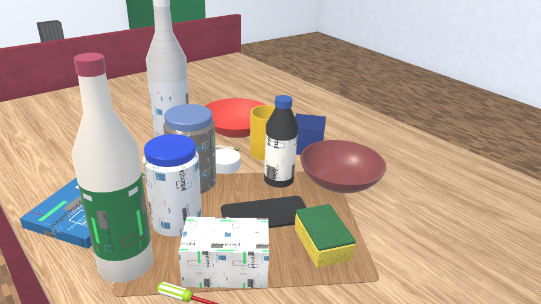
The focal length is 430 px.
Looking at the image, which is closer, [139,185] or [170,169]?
[139,185]

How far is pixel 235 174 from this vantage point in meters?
0.815

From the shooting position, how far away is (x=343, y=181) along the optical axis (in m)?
0.800

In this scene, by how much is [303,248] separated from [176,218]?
19.6cm

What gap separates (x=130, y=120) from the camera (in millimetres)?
995

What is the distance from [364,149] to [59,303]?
57.5cm

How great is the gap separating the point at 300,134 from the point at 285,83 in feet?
1.332

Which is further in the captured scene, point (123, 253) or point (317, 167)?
point (317, 167)

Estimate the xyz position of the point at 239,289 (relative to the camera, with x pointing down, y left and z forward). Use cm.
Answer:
(18.5, 4.2, 57.4)

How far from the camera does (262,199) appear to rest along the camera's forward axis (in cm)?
73.4

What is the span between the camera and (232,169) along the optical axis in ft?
2.679

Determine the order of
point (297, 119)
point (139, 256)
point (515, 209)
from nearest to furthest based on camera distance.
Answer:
point (139, 256) → point (515, 209) → point (297, 119)

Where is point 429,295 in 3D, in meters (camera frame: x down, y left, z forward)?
(0.195, -0.217, 0.580)

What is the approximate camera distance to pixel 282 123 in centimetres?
72.2

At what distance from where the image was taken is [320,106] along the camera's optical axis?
1106mm

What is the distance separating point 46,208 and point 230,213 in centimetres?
28.9

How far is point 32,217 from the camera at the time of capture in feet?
2.143

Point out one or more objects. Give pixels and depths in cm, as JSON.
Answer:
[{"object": "bottle", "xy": [110, 180], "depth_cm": 49.4}, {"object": "bowl", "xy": [232, 116], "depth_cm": 101.2}, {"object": "jar", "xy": [172, 183], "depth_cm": 60.0}, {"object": "screwdriver", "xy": [179, 293], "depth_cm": 54.7}]
